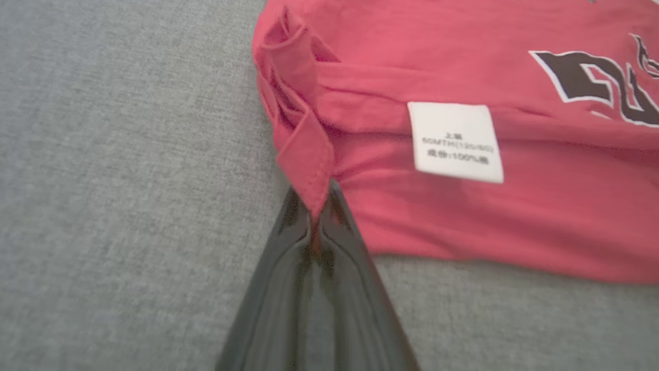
Q: Based on the image, is the white label at x=455, y=143 less than 1 centimeter across?
A: nope
Q: To land on the garment at x=400, y=22, should the white label at x=455, y=143 move up or down on screen?
A: up
Q: Versus the white label at x=455, y=143, is the garment at x=400, y=22 closer or farther in camera depth?
A: farther
